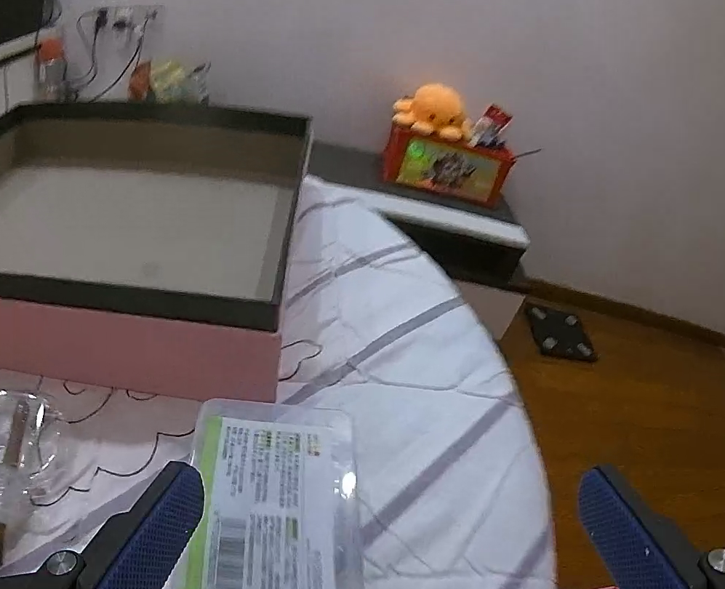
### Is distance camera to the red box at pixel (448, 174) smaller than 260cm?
yes

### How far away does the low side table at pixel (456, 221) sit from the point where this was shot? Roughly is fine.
109cm

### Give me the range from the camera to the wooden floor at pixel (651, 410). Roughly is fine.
131cm

